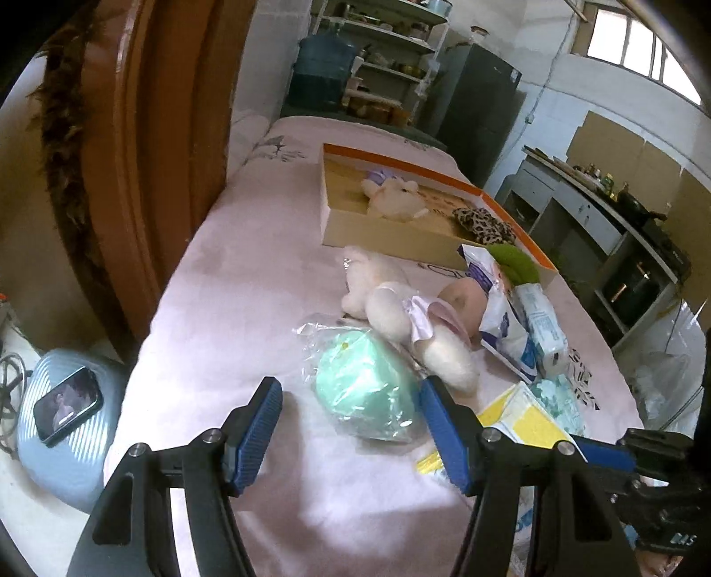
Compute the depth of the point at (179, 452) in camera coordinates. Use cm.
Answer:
6.6
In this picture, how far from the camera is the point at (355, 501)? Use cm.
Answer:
9.9
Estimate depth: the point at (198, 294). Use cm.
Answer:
15.5
